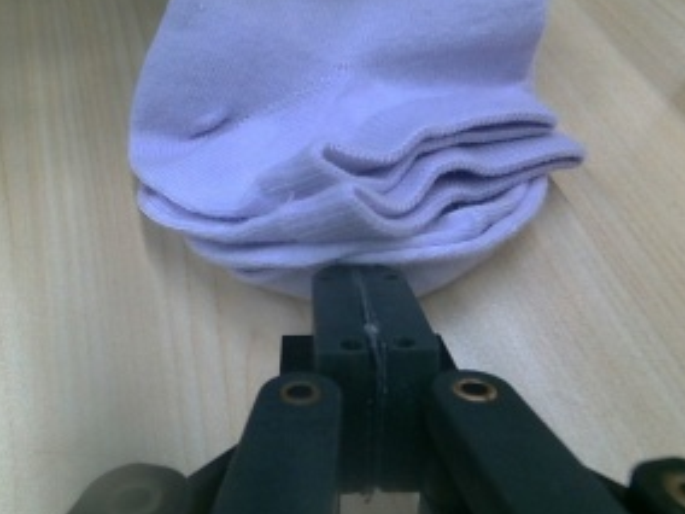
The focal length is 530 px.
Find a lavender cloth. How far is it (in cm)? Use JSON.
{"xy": [346, 141], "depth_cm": 10.3}
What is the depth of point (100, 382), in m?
0.116
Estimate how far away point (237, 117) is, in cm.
12.1
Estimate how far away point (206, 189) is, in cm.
11.2
